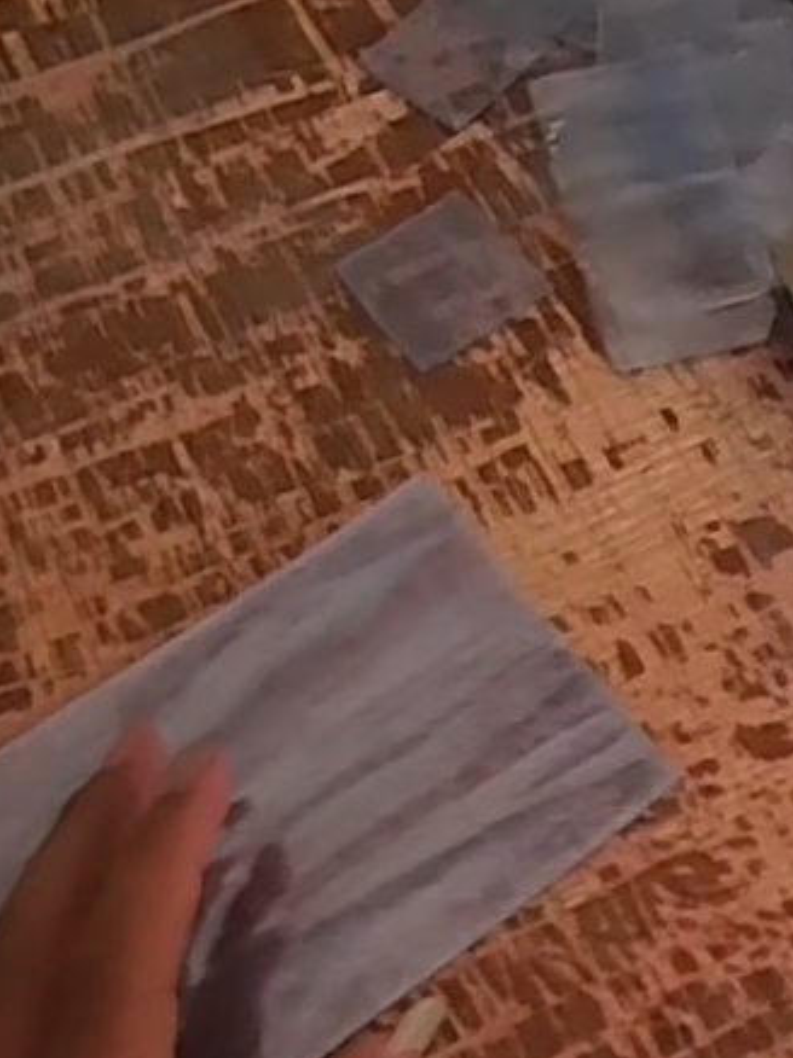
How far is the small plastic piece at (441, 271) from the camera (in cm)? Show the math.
Edges: (376, 325), (511, 238)
Real size ≈ 4.7 cm
Size in the image = √((511 - 376)² + (325 - 238)²) = 161 px
Focal length ≈ 1350 px
Distance = focal length × real size / size in the image = 1350 × 4.7 / 161 = 39.4 cm
